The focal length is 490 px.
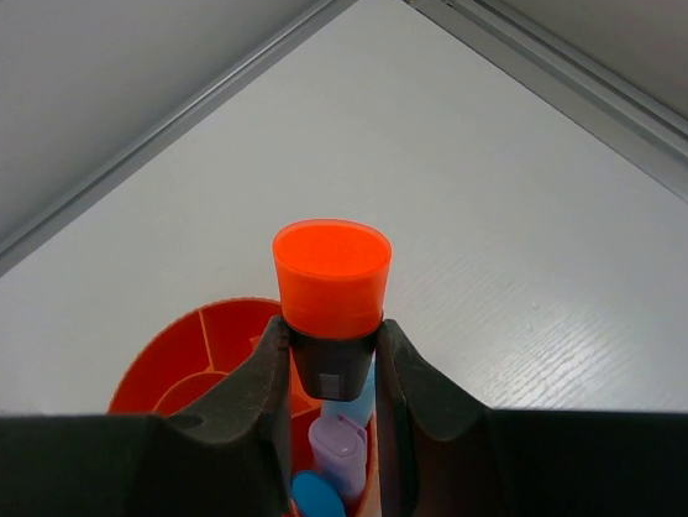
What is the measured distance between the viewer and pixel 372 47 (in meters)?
0.44

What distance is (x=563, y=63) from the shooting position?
0.40 meters

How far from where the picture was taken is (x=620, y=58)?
0.39 metres

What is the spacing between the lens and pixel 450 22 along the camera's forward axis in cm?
43.9

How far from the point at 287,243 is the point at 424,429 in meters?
0.07

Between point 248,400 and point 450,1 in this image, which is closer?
point 248,400

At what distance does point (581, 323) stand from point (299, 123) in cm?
27.4

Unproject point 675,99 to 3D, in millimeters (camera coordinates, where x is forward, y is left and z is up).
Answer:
(372, -256, 123)

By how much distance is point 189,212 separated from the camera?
416 millimetres

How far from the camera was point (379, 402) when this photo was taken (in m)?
0.12

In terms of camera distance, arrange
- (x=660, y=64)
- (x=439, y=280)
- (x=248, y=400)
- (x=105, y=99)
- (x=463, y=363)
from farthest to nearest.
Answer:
(x=105, y=99) > (x=660, y=64) > (x=439, y=280) > (x=463, y=363) > (x=248, y=400)

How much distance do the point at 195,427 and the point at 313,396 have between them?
7.4 cm

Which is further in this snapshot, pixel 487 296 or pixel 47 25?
pixel 47 25

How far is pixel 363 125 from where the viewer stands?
408 mm

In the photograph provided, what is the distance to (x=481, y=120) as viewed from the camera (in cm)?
38.4

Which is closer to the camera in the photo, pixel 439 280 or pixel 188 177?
pixel 439 280

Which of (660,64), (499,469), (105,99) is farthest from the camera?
(105,99)

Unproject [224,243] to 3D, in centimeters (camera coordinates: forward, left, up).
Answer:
(39.6, 9.8, 1.3)

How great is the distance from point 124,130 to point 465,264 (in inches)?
14.17

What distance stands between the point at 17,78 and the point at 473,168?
0.38m

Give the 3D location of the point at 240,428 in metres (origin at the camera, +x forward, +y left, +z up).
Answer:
(0.071, 0.015, -0.025)

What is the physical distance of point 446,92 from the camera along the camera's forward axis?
15.84 inches

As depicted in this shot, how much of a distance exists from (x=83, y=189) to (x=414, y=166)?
321 millimetres
